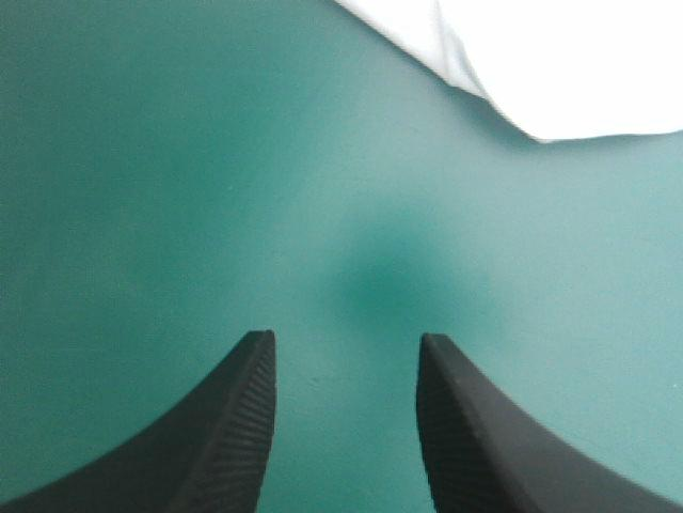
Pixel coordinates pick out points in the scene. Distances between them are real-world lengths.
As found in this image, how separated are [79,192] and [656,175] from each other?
237 mm

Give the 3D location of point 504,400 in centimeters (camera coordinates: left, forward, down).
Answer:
(-2.8, 9.0, 2.9)

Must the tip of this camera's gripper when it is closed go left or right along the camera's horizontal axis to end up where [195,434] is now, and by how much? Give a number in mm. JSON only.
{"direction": "left", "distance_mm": 22}

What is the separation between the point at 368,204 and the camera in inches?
8.58

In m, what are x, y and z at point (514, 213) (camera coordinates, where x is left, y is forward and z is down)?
(-0.070, 0.211, -0.007)

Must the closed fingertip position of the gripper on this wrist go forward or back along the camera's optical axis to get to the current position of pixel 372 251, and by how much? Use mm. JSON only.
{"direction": "forward", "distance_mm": 96}

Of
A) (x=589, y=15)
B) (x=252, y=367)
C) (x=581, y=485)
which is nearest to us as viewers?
(x=581, y=485)

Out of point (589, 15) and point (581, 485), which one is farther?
point (589, 15)

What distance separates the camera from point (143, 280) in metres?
0.230

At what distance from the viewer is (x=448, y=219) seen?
21.4cm

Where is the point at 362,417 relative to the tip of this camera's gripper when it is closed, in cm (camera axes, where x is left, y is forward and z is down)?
(-0.8, 9.7, 4.5)

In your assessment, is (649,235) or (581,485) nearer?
(581,485)

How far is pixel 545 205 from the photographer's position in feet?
0.688

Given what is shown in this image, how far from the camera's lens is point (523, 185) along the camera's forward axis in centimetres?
21.1

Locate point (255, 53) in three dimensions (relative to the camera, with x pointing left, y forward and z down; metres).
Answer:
(0.036, 0.223, -0.075)

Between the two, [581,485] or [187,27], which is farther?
[187,27]

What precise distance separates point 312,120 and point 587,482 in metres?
0.178

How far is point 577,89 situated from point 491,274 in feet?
0.249

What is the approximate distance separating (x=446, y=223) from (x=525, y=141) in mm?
45

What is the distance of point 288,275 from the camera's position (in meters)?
0.222

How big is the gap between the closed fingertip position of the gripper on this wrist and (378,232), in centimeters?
10.2

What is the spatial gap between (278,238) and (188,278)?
4.3 cm

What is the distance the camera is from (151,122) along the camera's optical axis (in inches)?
9.01

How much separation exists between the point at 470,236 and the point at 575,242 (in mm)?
40

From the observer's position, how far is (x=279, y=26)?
0.221 metres

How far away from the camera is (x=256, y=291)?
0.735ft

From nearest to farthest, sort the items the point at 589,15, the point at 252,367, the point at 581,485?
the point at 581,485, the point at 252,367, the point at 589,15
